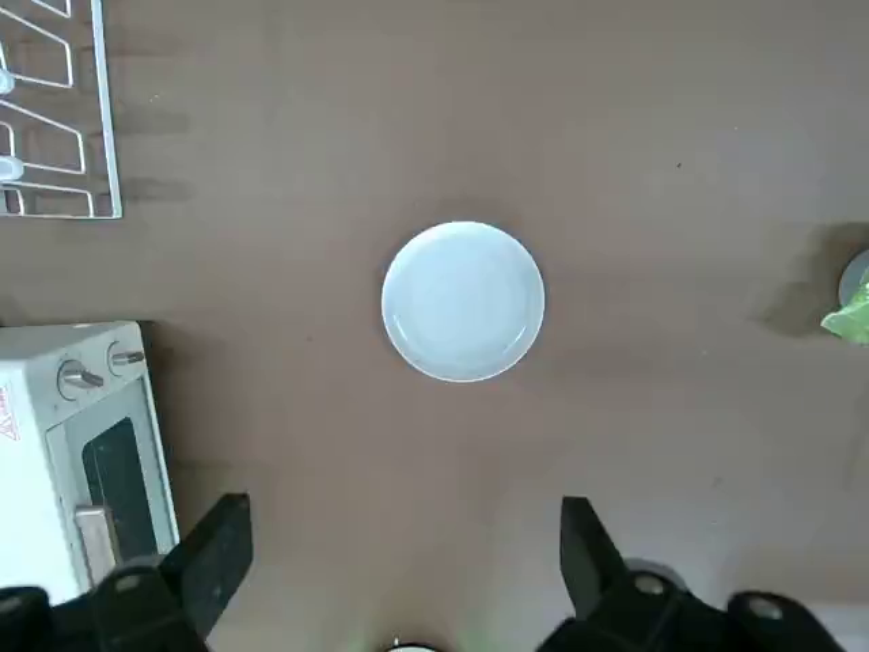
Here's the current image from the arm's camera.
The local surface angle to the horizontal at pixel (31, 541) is 1 degree.
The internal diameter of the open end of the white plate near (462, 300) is 0.165 meters.
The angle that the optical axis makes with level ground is 78 degrees.
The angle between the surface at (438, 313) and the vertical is 90 degrees.
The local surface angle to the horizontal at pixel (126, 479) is 87 degrees.
